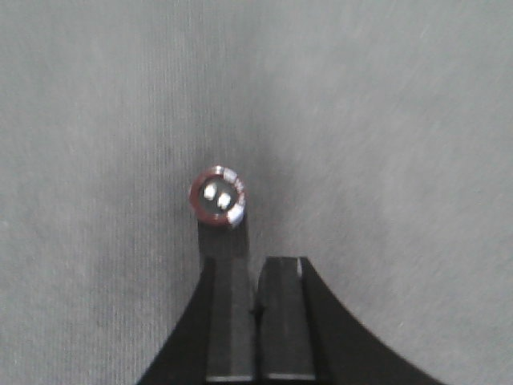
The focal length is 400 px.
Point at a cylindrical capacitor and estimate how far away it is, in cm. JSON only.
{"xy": [216, 194], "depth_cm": 20.7}
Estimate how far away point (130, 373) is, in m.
0.23
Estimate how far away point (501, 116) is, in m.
0.26
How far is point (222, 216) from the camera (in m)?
0.21
